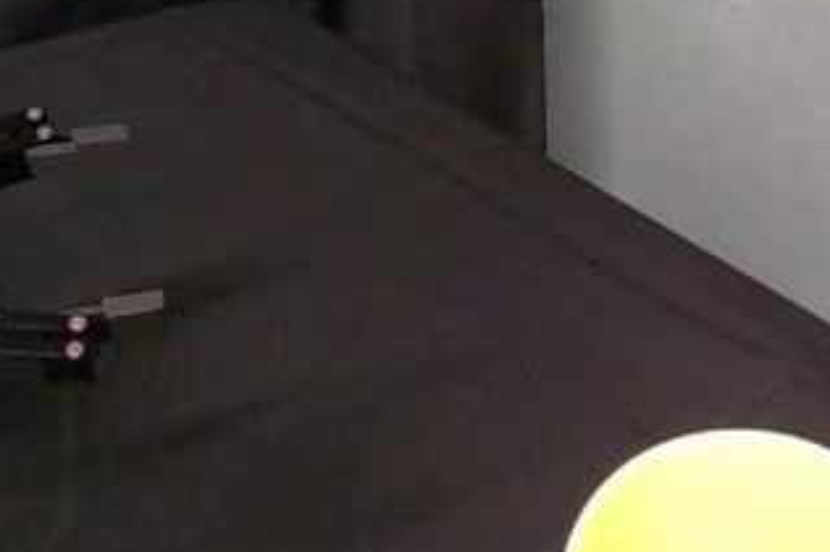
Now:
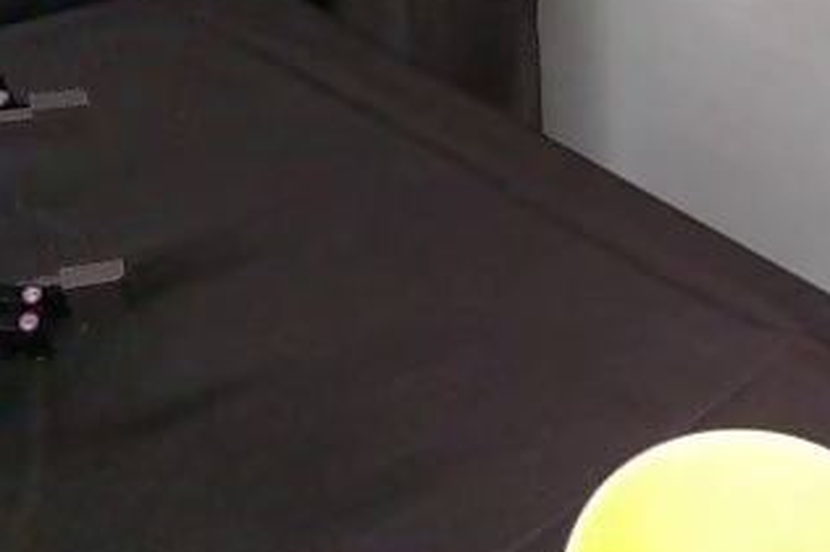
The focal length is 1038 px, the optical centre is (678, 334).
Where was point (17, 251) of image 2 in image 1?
[42, 270]
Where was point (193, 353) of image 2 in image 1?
[215, 373]
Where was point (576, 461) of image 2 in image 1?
[586, 483]
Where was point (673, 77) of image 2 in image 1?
[675, 100]
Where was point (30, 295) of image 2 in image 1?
[75, 324]
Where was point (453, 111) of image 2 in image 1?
[463, 137]
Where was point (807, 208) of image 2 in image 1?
[804, 231]
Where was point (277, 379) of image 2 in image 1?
[297, 400]
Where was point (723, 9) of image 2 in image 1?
[725, 36]
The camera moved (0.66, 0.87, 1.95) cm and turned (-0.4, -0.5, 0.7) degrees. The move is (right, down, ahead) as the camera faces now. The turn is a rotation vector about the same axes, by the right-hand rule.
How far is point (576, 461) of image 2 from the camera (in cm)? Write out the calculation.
In image 1: (586, 483)
Lens distortion: small
Without the rotation = (586, 483) rotated by (0.4, 0.5, -0.7) degrees = (597, 477)
Disparity in x = 597 - 576 = 21 px
Pixels from centre = 597 - 678 = -81 px
Depth = (focal length · move right - pixels from centre · move ahead) / disparity = (1038 · 0.66 - (-81) · 1.95) / 21 = (685.08 - (-157.95)) / 21 = 843.03 / 21 = 40.1 cm
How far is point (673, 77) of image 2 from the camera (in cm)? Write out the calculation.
In image 1: (675, 100)
Lens distortion: small
Without the rotation = (675, 100) rotated by (0.4, 0.5, -0.7) degrees = (681, 92)
Disparity in y = 92 - 77 = 15 px
Pixels from centre = 92 - 334 = -242 px
Depth = (focal length · move down - pixels from centre · move ahead) / disparity = (1038 · 0.87 - (-242) · 1.95) / 15 = (903.06 - (-471.9)) / 15 = 1374.96 / 15 = 91.7 cm
